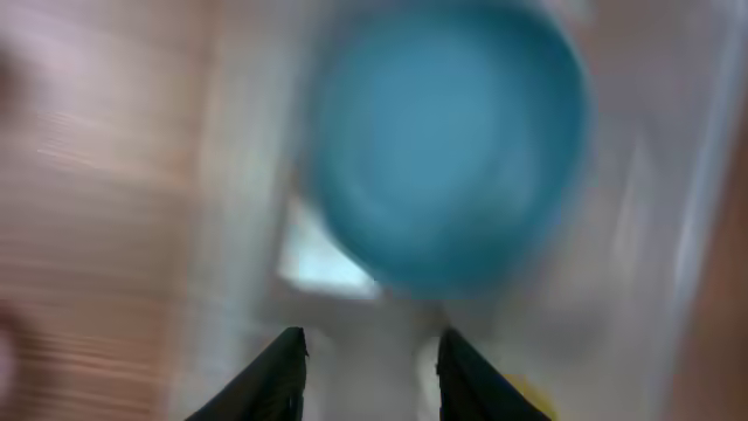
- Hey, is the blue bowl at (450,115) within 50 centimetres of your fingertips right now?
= yes
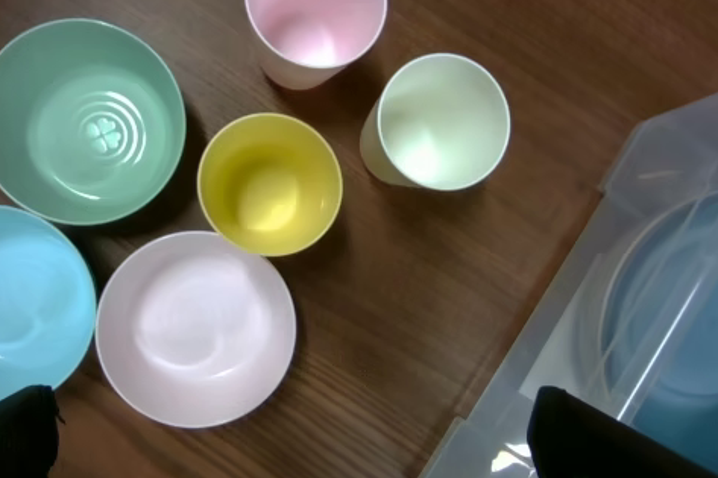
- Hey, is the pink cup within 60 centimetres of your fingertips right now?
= yes
